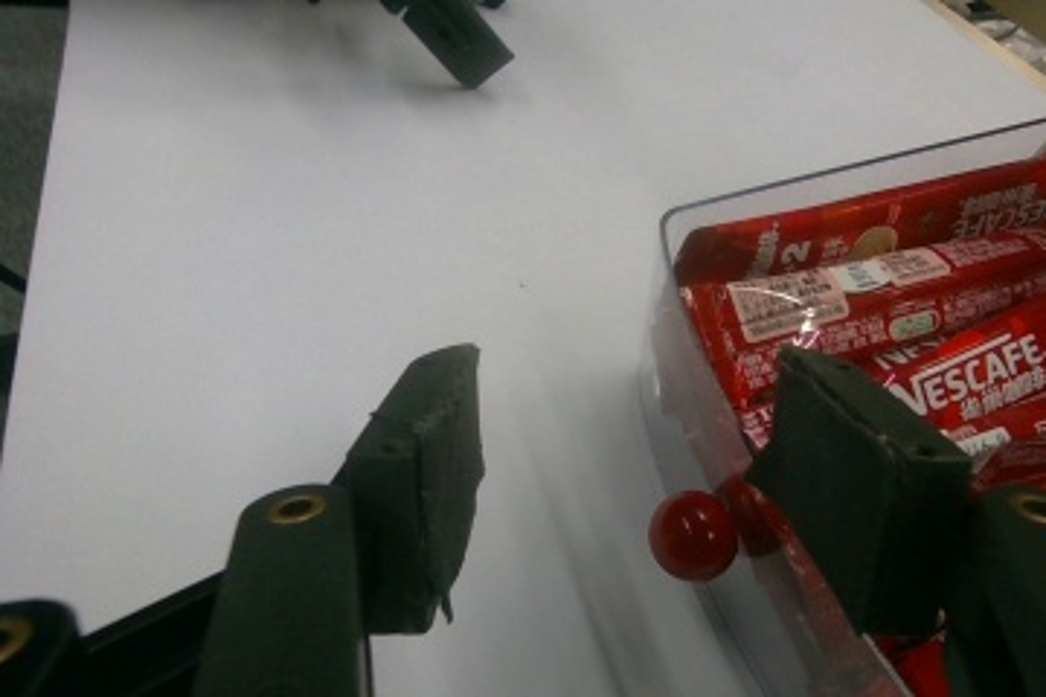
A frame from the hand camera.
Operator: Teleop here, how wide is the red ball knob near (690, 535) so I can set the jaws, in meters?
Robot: Approx. 0.016 m.
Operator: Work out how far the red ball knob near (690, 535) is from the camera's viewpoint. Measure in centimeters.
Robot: Approx. 11.8 cm.
